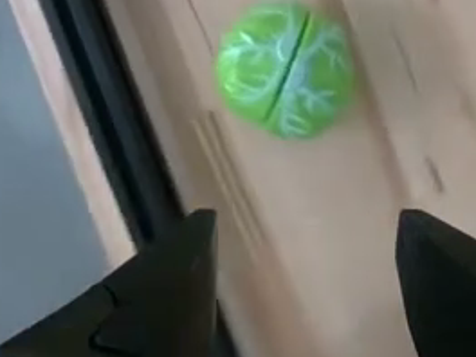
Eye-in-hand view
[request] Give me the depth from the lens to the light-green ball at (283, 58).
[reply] About 204 mm
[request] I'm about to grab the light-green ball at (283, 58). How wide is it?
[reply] About 50 mm
